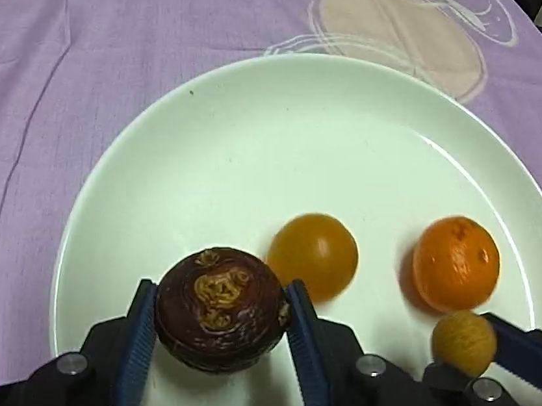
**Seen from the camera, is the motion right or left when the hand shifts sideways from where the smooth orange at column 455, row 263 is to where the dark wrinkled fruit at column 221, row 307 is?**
Left.

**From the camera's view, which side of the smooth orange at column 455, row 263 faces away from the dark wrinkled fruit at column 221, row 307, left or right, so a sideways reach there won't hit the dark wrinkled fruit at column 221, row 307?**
Right.

